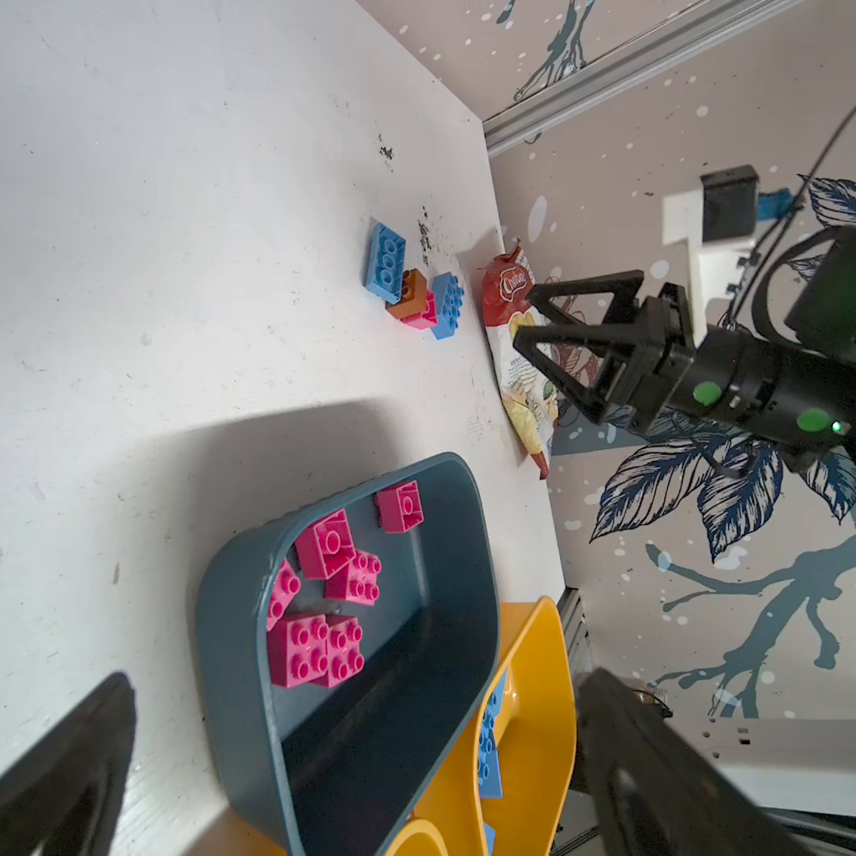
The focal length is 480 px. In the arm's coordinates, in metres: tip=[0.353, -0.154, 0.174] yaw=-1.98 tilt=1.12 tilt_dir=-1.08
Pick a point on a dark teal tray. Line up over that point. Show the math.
Dark teal tray: pixel (327, 759)
Where the gripper would land: (24, 642)
Gap right in the image: about 0.174 m
Gap up in the image: about -0.075 m
Image right, in the arm's axes = (cos(yaw), sin(yaw)) = (cos(-1.98), sin(-1.98)) = (-0.398, -0.917)
Image up, in the arm's axes = (-sin(yaw), cos(yaw)) = (0.917, -0.398)
Move = gap right * image right + gap up * image up = 0.174 * (-0.398, -0.917) + (-0.075) * (0.917, -0.398) = (-0.138, -0.130) m
Target = tip + move = (0.353, -0.154) + (-0.138, -0.130) = (0.215, -0.284) m
Length of the move = sqrt((-0.138)^2 + (-0.130)^2) = 0.190 m
Lined up already (within 0.02 m)? 0.190 >= 0.02, so no
